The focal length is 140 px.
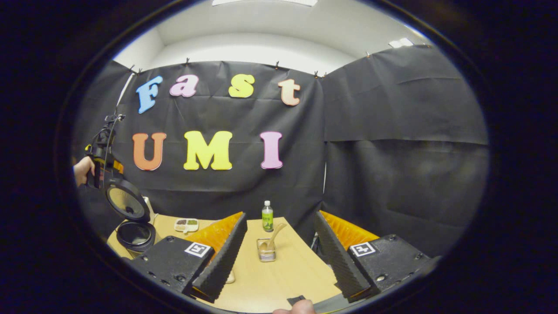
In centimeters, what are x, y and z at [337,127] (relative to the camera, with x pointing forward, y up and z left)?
(104.8, 30.1, -47.1)

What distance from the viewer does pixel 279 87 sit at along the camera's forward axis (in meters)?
1.084

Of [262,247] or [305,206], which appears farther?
[305,206]

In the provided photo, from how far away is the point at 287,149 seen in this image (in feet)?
3.557

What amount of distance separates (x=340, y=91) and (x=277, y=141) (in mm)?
748

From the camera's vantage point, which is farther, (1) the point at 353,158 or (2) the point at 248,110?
(2) the point at 248,110

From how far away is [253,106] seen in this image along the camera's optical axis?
39.87 inches

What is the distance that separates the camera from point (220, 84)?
0.880 metres

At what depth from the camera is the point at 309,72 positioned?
1.220 metres

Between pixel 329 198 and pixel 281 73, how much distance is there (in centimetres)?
136.2

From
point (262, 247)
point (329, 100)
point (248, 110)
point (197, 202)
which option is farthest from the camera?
point (329, 100)

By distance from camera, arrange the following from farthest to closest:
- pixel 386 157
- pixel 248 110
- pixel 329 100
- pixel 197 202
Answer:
pixel 329 100 → pixel 248 110 → pixel 197 202 → pixel 386 157

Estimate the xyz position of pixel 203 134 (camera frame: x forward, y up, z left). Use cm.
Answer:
(89.0, 20.5, 55.2)

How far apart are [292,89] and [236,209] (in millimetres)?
1249

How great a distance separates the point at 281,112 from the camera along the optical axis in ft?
3.582

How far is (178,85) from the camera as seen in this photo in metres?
0.718

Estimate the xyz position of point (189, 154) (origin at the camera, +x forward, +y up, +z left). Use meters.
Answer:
(0.848, 0.047, 0.639)

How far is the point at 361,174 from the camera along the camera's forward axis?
2.731 feet

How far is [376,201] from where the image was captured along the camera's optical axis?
0.700 m

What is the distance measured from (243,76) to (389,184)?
4.589 feet

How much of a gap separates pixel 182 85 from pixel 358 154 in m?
1.446

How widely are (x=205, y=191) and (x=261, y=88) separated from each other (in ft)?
3.340

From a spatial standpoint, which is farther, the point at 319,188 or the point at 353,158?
the point at 319,188
